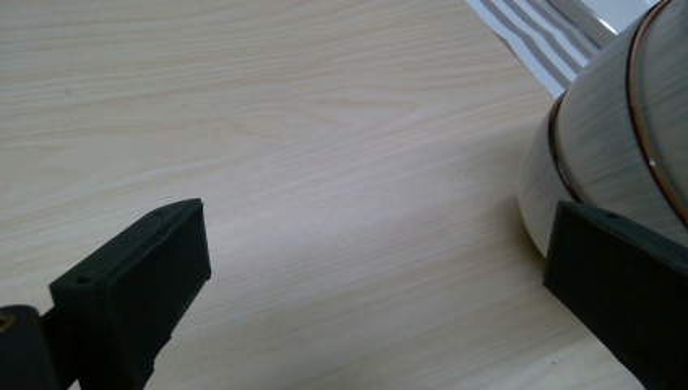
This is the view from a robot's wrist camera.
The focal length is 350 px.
Depth estimate for the bowl seen at 615,138, please. -> Estimated at 0.110 m.
How far away from the viewer does the surface at 563,99 sit? -> Close to 0.146 m.
The surface at 636,90 is less than 0.061 m from camera, true? (yes/no) -> no
i need the depth for the surface at 205,88 -> That's 0.225 m.
What's the depth to the surface at 623,372? -> The camera is 0.162 m from the surface at 623,372.
Need to know the nearer one: the surface at 213,181 or the surface at 586,36. -> That would be the surface at 213,181.
How distant is the bowl seen at 615,138 from the surface at 205,88? -> Best guess: 0.215 m.
